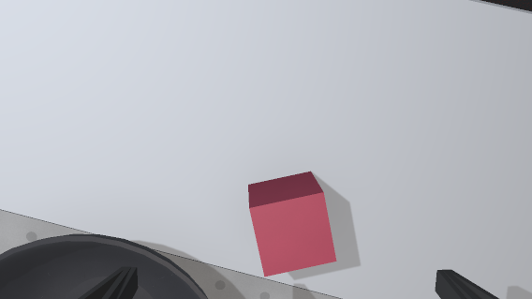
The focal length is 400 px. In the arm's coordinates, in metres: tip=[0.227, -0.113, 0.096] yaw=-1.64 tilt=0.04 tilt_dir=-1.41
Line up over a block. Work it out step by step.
Block: pixel (290, 223)
Going straight down, the gripper lands at: (264, 165)
Error right in the image ~ 0.014 m
Error up in the image ~ -0.023 m
Image right, in the arm's axes = (cos(yaw), sin(yaw)) = (cos(-1.64), sin(-1.64)) = (-0.069, -0.998)
Image up, in the arm's axes = (-sin(yaw), cos(yaw)) = (0.998, -0.069)
Move = error right * image right + error up * image up = 0.014 * (-0.069, -0.998) + (-0.023) * (0.998, -0.069) = (-0.024, -0.012) m
New position = tip + move = (0.227, -0.113) + (-0.024, -0.012) = (0.203, -0.125) m
Distance to move = sqrt((-0.024)**2 + (-0.012)**2) = 0.027 m
Lined up to begin with (within 0.02 m)? 0.027 >= 0.02, so no
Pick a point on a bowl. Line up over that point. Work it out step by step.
Bowl: pixel (68, 274)
Going straight down, the gripper lands at: (264, 165)
Error right in the image ~ -0.135 m
Error up in the image ~ -0.075 m
Image right, in the arm's axes = (cos(yaw), sin(yaw)) = (cos(-1.64), sin(-1.64)) = (-0.069, -0.998)
Image up, in the arm's axes = (-sin(yaw), cos(yaw)) = (0.998, -0.069)
Move = error right * image right + error up * image up = -0.135 * (-0.069, -0.998) + (-0.075) * (0.998, -0.069) = (-0.066, 0.140) m
New position = tip + move = (0.227, -0.113) + (-0.066, 0.140) = (0.161, 0.027) m
Distance to move = sqrt((-0.066)**2 + 0.140**2) = 0.155 m
Lined up to begin with (within 0.02 m)? 0.155 >= 0.02, so no
